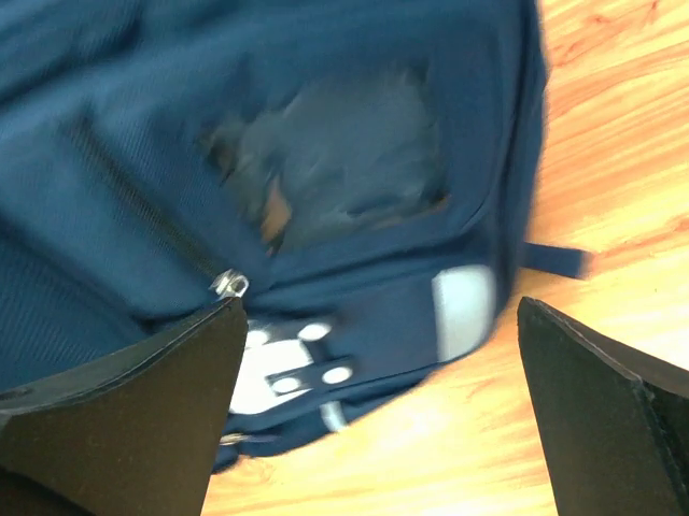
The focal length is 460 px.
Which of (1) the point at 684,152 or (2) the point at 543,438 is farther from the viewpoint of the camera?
(1) the point at 684,152

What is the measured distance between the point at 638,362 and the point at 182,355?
3.84 inches

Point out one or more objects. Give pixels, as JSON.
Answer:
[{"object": "bag", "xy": [198, 194]}]

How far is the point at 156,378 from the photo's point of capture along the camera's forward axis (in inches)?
3.79

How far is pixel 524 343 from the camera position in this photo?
136mm

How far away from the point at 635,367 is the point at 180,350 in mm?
96

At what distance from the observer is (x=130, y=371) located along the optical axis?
0.295 feet

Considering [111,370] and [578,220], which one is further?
[578,220]

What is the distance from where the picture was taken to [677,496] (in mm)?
65

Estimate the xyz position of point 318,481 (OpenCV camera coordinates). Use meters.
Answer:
(-0.024, 0.206, 0.428)

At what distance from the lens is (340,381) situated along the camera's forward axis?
0.297 meters

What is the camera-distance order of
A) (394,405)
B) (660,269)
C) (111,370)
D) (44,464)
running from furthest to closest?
(394,405) > (660,269) > (111,370) > (44,464)

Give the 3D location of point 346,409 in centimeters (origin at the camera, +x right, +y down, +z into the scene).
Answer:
(0.2, 11.5, 35.3)

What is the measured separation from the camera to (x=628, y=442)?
78 mm

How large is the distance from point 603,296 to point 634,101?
0.154 meters

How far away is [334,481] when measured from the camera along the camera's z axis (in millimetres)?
420

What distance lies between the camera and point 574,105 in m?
0.360

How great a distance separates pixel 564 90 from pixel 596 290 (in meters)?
0.166
